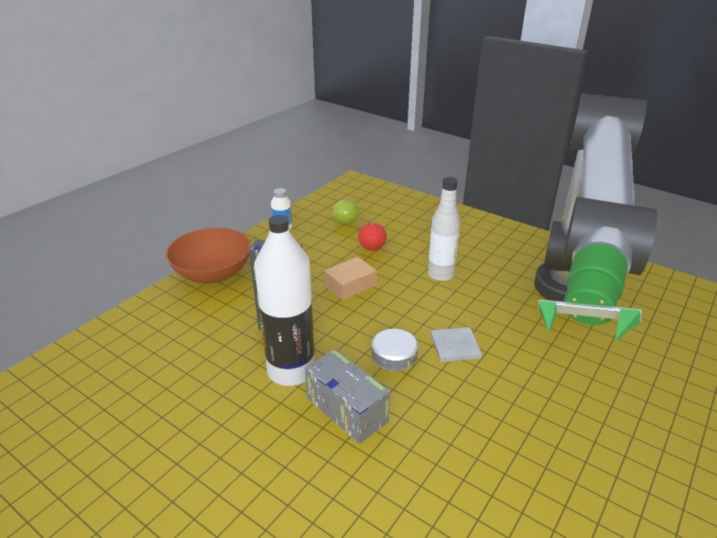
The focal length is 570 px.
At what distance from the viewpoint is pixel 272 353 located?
3.222 feet

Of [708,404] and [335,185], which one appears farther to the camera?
[335,185]

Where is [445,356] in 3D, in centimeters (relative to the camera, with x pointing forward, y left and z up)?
(106.3, -16.2, -16.2)

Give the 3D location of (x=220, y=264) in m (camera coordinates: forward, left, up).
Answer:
(1.324, 0.317, 0.011)

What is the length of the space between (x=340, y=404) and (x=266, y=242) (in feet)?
0.918

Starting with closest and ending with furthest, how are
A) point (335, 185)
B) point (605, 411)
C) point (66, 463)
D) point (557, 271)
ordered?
point (66, 463) < point (605, 411) < point (557, 271) < point (335, 185)

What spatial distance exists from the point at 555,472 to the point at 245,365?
0.555m

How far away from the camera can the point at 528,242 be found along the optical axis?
4.636 feet

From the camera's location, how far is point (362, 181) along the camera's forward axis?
1.692 m

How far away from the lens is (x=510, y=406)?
976mm

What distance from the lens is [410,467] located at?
2.871 ft

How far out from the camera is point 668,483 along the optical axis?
0.853 metres

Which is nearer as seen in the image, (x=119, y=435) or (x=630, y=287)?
(x=119, y=435)

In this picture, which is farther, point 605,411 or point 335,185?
point 335,185

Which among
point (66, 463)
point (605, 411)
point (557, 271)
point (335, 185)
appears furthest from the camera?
point (335, 185)

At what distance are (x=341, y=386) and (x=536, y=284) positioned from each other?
550 millimetres

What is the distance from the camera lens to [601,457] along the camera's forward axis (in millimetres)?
891

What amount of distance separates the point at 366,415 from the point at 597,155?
572 mm

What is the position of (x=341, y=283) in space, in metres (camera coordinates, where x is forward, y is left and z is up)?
(1.198, 0.035, -0.031)

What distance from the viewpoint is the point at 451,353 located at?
1.069 metres

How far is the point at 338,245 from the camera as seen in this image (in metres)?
1.401

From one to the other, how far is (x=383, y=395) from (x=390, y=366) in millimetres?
140

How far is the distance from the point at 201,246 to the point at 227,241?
2.39 inches
